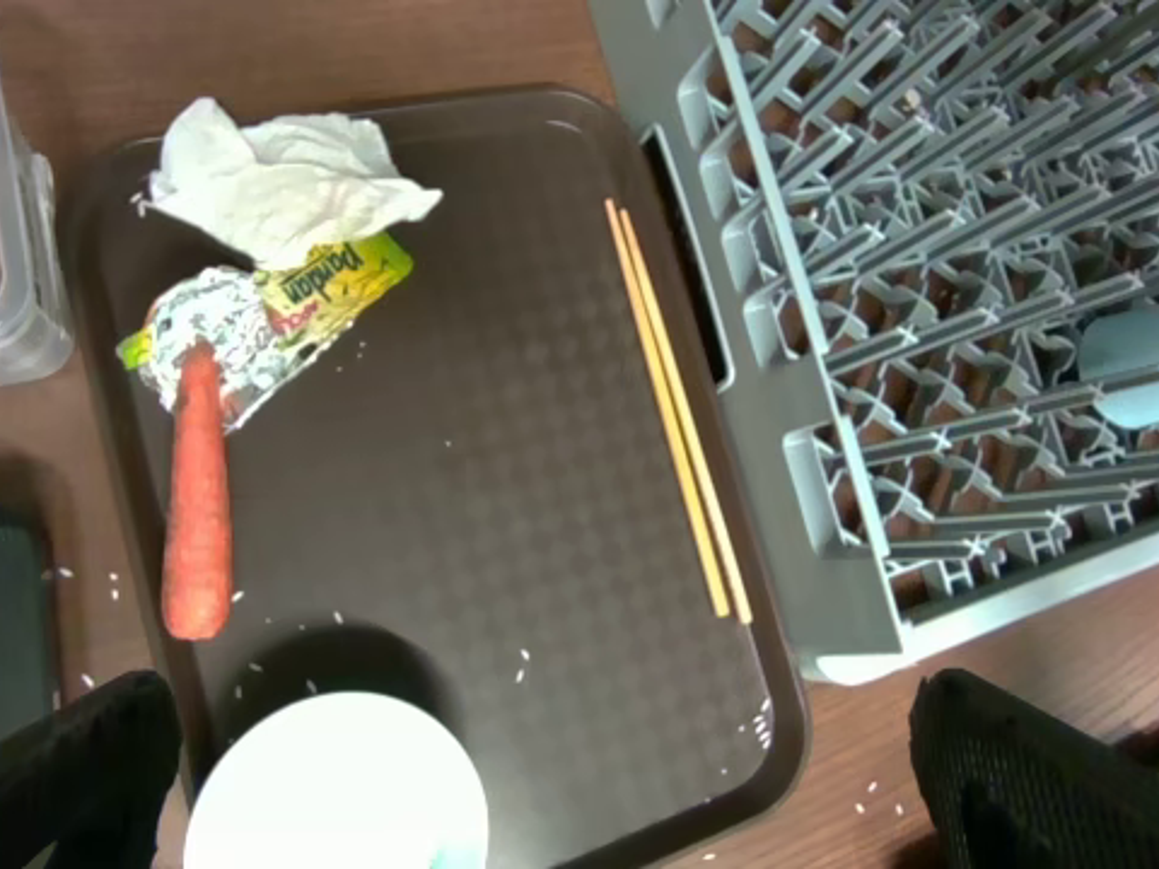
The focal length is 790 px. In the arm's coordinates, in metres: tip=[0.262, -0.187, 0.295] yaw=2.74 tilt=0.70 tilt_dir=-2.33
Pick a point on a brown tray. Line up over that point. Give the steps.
Brown tray: at (459, 517)
Spot straight below the gripper: (371, 616)
Offset right in the image ≈ 0.042 m
Offset up in the image ≈ 0.048 m
Image right, in the arm's axes = (cos(yaw), sin(yaw)) = (cos(2.74), sin(2.74)) = (-0.920, 0.391)
Image up, in the arm's axes = (-sin(yaw), cos(yaw)) = (-0.391, -0.920)
Move = offset right × image right + offset up × image up = 0.042 × (-0.920, 0.391) + 0.048 × (-0.391, -0.920) = (-0.057, -0.028) m
Goal = tip + move = (0.262, -0.187) + (-0.057, -0.028) = (0.205, -0.215) m
Distance to move = √((-0.057)² + (-0.028)²) = 0.064 m
Lined up to begin with (within 0.02 m)? 0.064 ≥ 0.02, so no
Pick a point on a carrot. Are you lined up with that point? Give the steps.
Carrot: at (196, 558)
Spot straight below the gripper: (371, 616)
Offset right in the image ≈ -0.077 m
Offset up in the image ≈ 0.025 m
Image right, in the arm's axes = (cos(yaw), sin(yaw)) = (cos(2.74), sin(2.74)) = (-0.920, 0.391)
Image up, in the arm's axes = (-sin(yaw), cos(yaw)) = (-0.391, -0.920)
Move = offset right × image right + offset up × image up = -0.077 × (-0.920, 0.391) + 0.025 × (-0.391, -0.920) = (0.061, -0.053) m
Goal = tip + move = (0.262, -0.187) + (0.061, -0.053) = (0.323, -0.240) m
Distance to move = √(0.061² + (-0.053)²) = 0.081 m
Lined up (within 0.02 m)? 0.081 ≥ 0.02, so no
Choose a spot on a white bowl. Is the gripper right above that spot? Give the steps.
White bowl: at (341, 788)
Spot straight below the gripper: (371, 616)
Offset right in the image ≈ -0.010 m
Offset up in the image ≈ -0.075 m
Image right, in the arm's axes = (cos(yaw), sin(yaw)) = (cos(2.74), sin(2.74)) = (-0.920, 0.391)
Image up, in the arm's axes = (-sin(yaw), cos(yaw)) = (-0.391, -0.920)
Move = offset right × image right + offset up × image up = -0.010 × (-0.920, 0.391) + (-0.075) × (-0.391, -0.920) = (0.039, 0.065) m
Goal = tip + move = (0.262, -0.187) + (0.039, 0.065) = (0.301, -0.122) m
Distance to move = √(0.039² + 0.065²) = 0.076 m
Lined up (within 0.02 m)? 0.076 ≥ 0.02, so no
